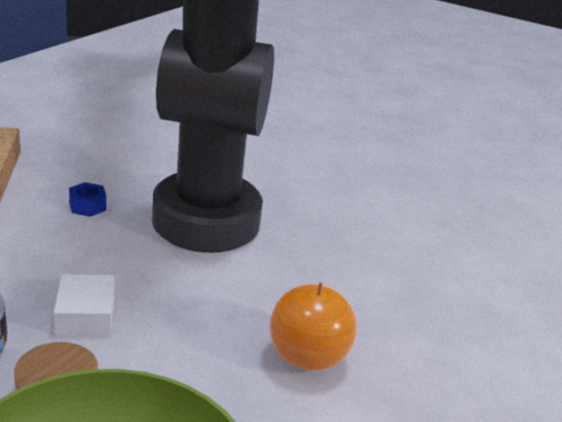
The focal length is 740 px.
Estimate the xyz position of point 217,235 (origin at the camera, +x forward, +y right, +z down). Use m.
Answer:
(0.639, -0.055, 0.021)

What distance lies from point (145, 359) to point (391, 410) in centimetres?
17.6

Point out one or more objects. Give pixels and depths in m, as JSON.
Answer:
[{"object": "nut", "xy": [87, 199], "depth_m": 0.672}, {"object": "block", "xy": [84, 305], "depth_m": 0.534}]

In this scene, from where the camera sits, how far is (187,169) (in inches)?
25.04

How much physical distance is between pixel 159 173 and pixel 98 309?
26.0 centimetres

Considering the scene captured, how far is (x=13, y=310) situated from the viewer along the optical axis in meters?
0.552

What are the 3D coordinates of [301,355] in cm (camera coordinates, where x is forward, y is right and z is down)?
(50.7, 1.4, 9.9)

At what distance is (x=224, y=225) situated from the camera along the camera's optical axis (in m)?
0.635

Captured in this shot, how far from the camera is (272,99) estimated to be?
0.985 metres

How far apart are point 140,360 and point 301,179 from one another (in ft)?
1.078

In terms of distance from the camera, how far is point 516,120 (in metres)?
1.021

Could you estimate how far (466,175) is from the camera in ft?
2.795

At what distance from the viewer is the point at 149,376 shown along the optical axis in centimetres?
44.9

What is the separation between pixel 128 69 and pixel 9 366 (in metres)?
0.598

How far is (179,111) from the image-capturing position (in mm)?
600
